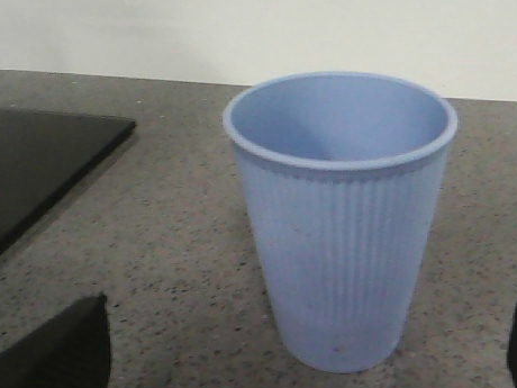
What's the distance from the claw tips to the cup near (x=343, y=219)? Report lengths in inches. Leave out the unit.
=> 2.3
